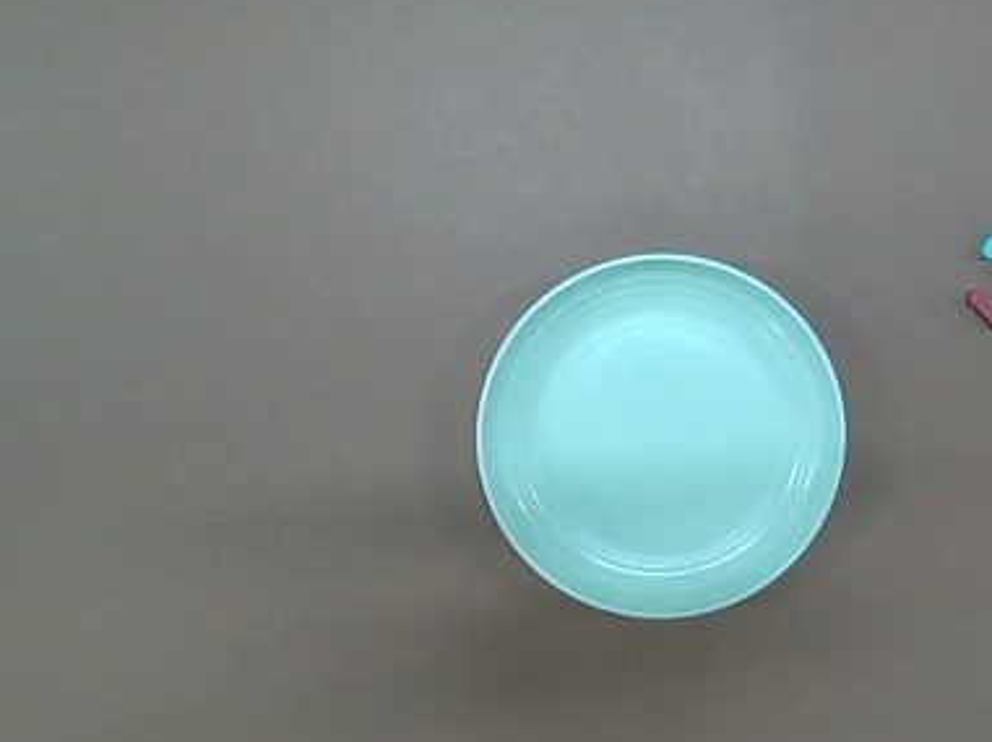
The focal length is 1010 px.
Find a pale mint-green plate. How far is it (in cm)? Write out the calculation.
Position in the image: (660, 412)
Endpoints: (477, 437), (844, 437)
Size in the image = 844 − 477 = 367 px
Actual size ≈ 19.6 cm
Distance = focal length × actual size / size in the image = 1010 × 19.6 / 367 = 53.9 cm
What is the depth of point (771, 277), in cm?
55.4
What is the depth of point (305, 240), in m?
0.546
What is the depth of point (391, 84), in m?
0.535
